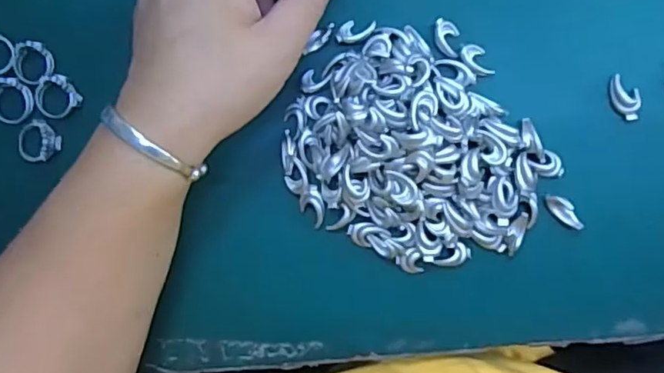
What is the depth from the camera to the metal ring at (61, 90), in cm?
29.5
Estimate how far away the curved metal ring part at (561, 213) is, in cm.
26.8
